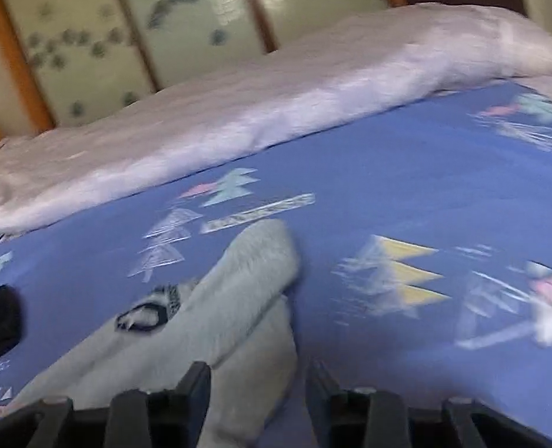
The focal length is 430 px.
How far from the camera would you say the point at (x=296, y=130) is?
Somewhere near 34.9 inches.
How much distance separates the camera from the point at (x=141, y=434)?
About 2.7 inches.
what is distance of the point at (x=348, y=343) to the camera
Estimated at 14.6 inches.
How much further away from here is the point at (x=117, y=35) than the point at (x=31, y=253)?
The point at (x=117, y=35) is farther by 48.4 inches.
Find which of the point at (x=436, y=225) and the point at (x=40, y=233) lies farther from the camera.
The point at (x=40, y=233) lies farther out.
Next, the distance between the point at (x=296, y=130) and the point at (x=348, y=343).
~23.5 inches
Can you estimate how far the point at (x=436, y=225) is from the point at (x=31, y=253)?
Around 33.0 inches, point to point.
